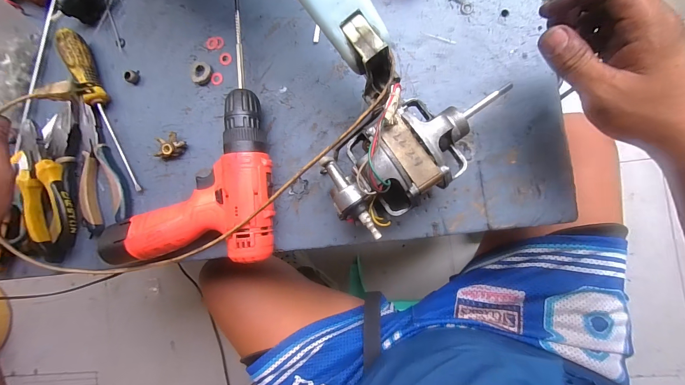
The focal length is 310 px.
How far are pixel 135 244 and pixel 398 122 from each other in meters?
0.295

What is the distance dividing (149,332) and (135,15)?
1133 millimetres

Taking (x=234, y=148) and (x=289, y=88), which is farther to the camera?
(x=289, y=88)

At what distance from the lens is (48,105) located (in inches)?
16.77

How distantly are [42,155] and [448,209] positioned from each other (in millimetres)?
482

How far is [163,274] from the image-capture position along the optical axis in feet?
3.509

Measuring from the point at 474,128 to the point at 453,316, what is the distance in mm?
264

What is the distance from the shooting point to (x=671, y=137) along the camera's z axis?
217 millimetres

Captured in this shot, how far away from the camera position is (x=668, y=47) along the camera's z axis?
0.662ft

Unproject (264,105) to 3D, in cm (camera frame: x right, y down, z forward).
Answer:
(-9.3, -10.3, 36.5)

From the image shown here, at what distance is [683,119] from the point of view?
0.210m

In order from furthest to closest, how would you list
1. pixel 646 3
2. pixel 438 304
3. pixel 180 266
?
pixel 180 266, pixel 438 304, pixel 646 3

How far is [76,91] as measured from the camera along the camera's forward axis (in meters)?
0.313

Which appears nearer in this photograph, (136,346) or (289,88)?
(289,88)

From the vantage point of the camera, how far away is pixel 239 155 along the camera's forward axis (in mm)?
315

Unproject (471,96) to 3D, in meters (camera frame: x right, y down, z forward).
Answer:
(0.142, -0.106, 0.339)

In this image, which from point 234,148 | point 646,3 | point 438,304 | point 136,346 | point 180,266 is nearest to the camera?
point 646,3

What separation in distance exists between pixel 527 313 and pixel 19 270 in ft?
2.183

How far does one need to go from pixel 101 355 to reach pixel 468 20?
1.568m

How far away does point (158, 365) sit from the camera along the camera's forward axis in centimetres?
113.2

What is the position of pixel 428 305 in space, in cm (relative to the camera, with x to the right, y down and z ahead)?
(13.2, 17.3, 47.2)

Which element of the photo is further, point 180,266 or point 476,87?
point 180,266

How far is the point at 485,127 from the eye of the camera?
33.3 cm
